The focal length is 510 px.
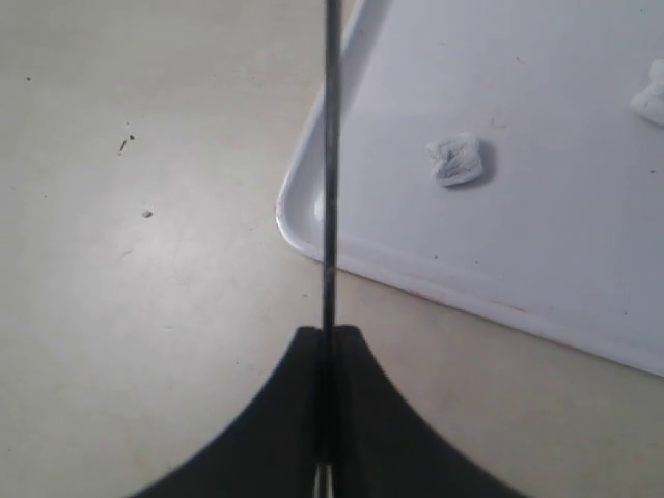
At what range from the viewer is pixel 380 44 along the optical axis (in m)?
0.301

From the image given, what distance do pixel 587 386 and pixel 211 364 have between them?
7.13 inches

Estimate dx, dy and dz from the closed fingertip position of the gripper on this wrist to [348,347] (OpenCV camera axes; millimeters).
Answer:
(4, -8, -17)

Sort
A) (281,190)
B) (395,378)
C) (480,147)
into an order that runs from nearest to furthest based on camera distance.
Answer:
(395,378)
(480,147)
(281,190)

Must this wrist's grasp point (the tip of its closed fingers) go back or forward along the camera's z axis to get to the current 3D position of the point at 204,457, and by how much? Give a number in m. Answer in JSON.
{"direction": "back", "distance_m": 0.052}

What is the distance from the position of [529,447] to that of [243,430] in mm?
175

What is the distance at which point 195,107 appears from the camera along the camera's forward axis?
0.340m

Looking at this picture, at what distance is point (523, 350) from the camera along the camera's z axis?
0.222 meters

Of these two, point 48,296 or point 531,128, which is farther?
point 48,296

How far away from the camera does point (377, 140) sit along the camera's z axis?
0.921 ft

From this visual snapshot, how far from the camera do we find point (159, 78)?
14.22 inches

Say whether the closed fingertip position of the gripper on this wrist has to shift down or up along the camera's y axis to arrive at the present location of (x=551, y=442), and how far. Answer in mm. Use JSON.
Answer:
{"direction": "down", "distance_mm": 55}

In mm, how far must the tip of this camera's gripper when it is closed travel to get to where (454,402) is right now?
127

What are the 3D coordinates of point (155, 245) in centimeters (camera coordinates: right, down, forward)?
(-10.8, 1.1, 31.5)

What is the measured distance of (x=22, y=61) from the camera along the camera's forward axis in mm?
428

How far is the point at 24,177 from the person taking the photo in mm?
381

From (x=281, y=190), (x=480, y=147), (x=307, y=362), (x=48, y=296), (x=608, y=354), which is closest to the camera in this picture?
(x=307, y=362)

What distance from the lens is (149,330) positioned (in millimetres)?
297

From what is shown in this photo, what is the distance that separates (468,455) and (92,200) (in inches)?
10.98

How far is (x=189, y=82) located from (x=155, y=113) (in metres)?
0.032

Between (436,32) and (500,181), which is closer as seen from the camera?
(500,181)

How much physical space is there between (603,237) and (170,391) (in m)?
0.229

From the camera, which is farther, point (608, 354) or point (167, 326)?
point (167, 326)

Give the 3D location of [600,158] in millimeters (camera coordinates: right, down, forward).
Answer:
(123, -32, 235)

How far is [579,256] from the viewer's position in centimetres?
22.5

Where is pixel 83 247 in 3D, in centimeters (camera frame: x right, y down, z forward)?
(-16.2, 1.3, 33.7)

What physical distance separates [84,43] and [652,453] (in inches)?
17.43
